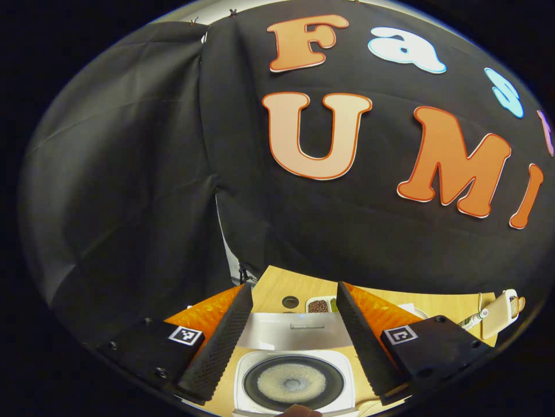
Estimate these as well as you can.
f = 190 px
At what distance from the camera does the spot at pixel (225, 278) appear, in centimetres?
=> The spot at pixel (225, 278) sits about 105.5 centimetres away.
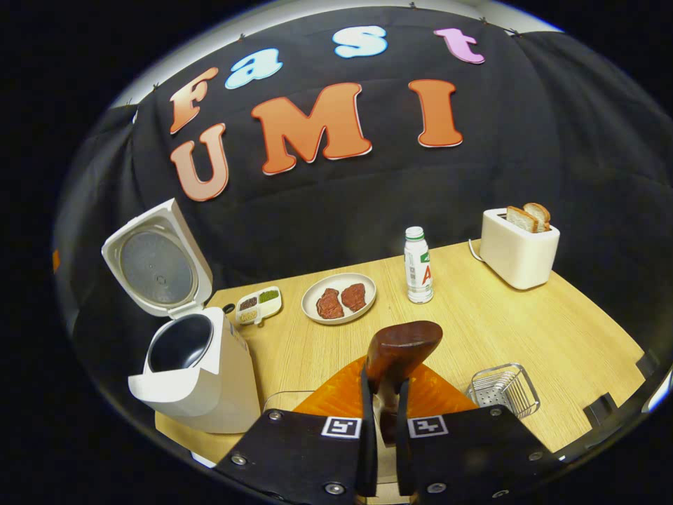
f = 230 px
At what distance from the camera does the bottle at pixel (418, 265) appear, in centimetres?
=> The bottle at pixel (418, 265) sits about 44.2 centimetres away.
